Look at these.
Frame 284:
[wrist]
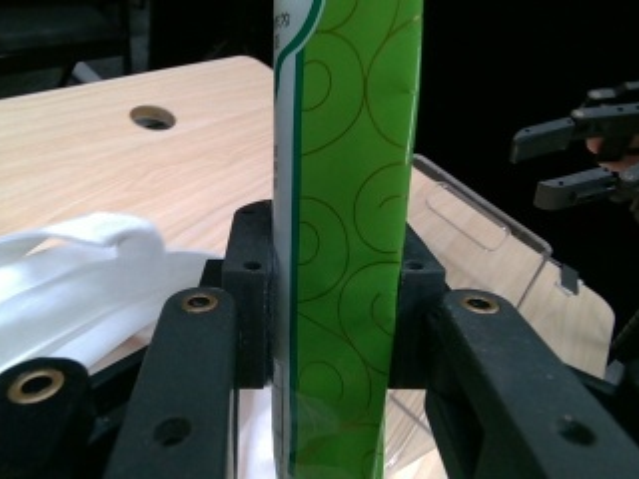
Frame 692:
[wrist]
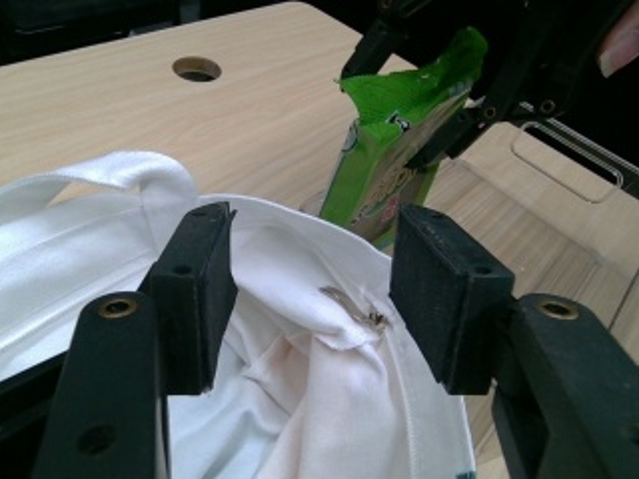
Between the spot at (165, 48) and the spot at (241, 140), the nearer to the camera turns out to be the spot at (241, 140).
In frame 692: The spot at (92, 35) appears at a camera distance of 36.2 inches.
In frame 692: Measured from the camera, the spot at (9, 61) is 32.3 inches away.
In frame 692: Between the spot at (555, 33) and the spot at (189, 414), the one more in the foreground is the spot at (555, 33).
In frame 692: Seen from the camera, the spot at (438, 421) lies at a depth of 6.6 inches.
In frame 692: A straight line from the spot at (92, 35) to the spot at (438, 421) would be 42.0 inches long.
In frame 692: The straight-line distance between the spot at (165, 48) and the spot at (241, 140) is 6.4 inches.
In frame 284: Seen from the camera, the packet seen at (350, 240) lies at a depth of 3.0 inches.
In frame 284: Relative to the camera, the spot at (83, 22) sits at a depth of 38.2 inches.
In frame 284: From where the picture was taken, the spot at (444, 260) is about 18.2 inches away.
